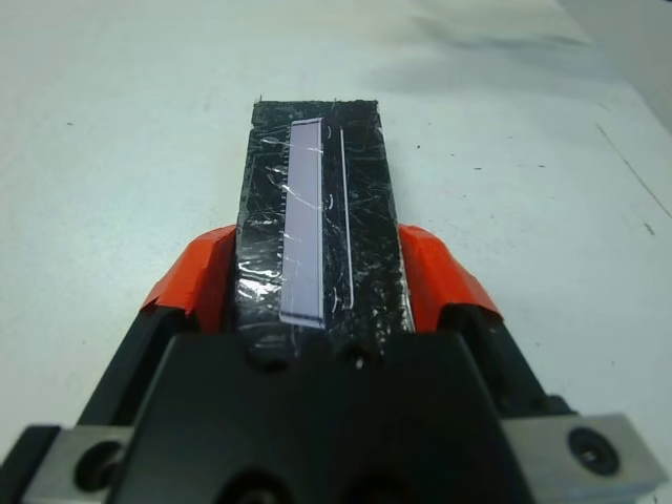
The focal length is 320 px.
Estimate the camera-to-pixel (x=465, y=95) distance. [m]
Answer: about 0.201 m
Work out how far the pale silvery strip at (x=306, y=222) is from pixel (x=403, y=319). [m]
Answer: about 0.049 m
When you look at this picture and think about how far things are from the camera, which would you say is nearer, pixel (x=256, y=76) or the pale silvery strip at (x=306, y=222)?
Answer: the pale silvery strip at (x=306, y=222)
